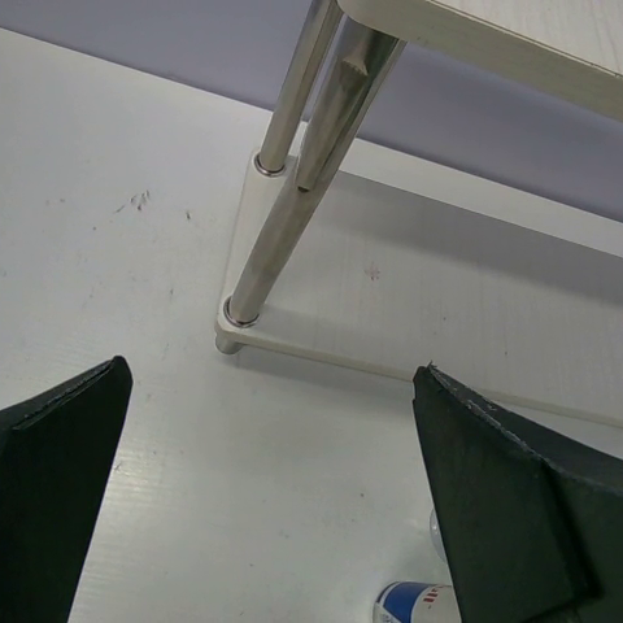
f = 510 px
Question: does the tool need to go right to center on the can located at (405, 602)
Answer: Yes.

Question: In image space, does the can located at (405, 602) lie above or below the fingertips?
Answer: Below.

